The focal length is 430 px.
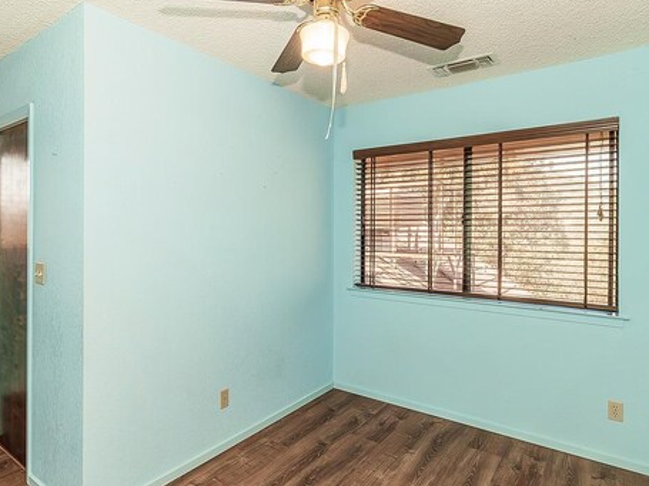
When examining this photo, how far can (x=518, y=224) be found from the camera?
296 centimetres

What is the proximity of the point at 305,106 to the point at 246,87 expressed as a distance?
0.69 metres

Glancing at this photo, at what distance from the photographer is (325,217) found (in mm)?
3706

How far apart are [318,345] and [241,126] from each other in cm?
190

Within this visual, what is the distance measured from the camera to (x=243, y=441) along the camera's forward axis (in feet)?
9.39

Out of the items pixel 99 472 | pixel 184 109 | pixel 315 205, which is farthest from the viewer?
pixel 315 205

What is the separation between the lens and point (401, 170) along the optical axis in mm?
3474

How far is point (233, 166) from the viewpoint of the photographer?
277 cm

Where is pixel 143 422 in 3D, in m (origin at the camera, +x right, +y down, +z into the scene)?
(-0.96, 0.95, 2.26)

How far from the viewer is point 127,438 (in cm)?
218

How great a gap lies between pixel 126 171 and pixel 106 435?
1307 millimetres

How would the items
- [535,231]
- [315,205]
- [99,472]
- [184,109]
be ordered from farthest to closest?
[315,205]
[535,231]
[184,109]
[99,472]

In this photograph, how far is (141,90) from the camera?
7.20ft

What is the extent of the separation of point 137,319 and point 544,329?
2.49 meters

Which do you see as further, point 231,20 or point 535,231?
point 535,231

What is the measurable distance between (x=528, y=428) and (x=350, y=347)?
142 cm

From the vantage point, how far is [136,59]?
216cm

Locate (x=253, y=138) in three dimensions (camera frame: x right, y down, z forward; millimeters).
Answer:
(-493, -716, 2927)

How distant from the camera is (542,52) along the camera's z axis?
102 inches

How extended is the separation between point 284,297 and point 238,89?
151cm

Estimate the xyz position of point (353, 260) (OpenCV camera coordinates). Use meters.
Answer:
(0.24, 0.14, 3.72)

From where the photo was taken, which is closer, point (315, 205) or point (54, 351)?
point (54, 351)

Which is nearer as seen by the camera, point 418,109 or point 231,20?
point 231,20
